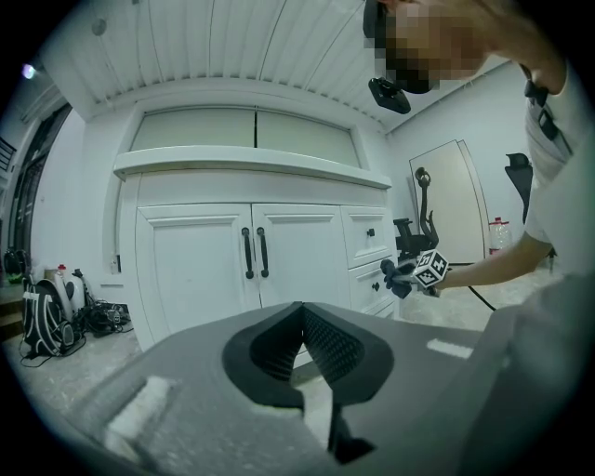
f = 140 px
Question: What depth does the camera see the cabinet doors at [231, 269] at?
Answer: approx. 0.299 metres

Question: ok so the spot at pixel [270, 332] and the spot at pixel [400, 187], which one is further away from the camera in this shot
Answer: the spot at pixel [400, 187]

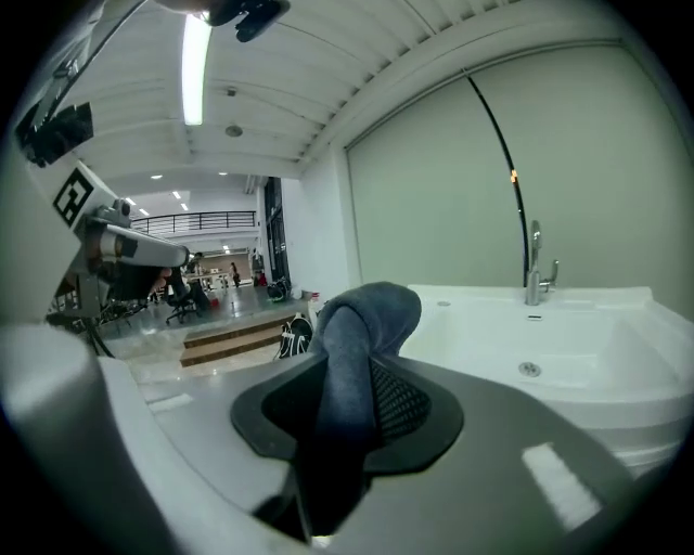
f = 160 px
Question: What depth does the camera see the cloth at [359, 320] at?
Answer: approx. 0.101 metres

Question: ok so the spot at pixel [318, 199] and the spot at pixel [435, 143], which one is further away from the camera in this shot
Answer: the spot at pixel [318, 199]

